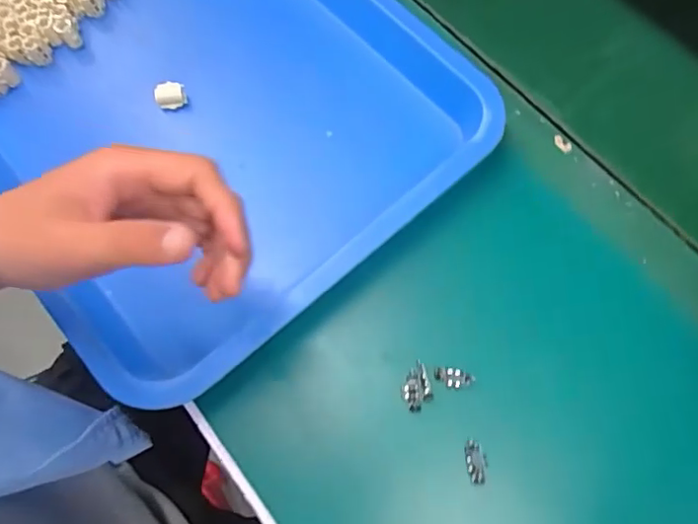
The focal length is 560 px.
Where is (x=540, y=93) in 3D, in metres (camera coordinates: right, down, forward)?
(0.163, -0.144, 0.469)

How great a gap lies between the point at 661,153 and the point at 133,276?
0.43 m

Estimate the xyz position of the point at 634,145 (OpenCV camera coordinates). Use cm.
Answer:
(24.1, -9.9, 46.4)

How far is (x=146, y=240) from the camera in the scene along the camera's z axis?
0.25 m

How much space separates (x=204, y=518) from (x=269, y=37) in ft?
1.46

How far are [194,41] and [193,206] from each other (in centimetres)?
30.7

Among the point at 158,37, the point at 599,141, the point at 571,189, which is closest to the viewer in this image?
the point at 571,189

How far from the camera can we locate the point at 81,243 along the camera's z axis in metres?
0.25

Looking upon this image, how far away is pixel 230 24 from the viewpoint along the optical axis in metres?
0.53

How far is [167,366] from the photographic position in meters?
0.36

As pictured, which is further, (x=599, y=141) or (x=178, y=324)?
(x=599, y=141)

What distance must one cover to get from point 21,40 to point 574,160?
46.2 centimetres

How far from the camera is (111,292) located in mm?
406

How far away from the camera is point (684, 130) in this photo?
46.4 centimetres

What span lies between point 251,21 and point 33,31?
18.2 centimetres

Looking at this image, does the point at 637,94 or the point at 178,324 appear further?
the point at 637,94

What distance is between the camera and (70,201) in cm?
25.9

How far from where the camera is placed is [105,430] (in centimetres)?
37.9

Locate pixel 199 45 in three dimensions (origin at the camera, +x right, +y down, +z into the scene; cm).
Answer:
(-14.0, -20.4, 52.8)

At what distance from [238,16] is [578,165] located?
13.15 inches

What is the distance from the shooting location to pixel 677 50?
48.5 centimetres

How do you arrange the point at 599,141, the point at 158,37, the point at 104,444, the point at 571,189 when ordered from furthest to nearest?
the point at 158,37, the point at 599,141, the point at 571,189, the point at 104,444

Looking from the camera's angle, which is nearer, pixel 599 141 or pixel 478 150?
pixel 478 150
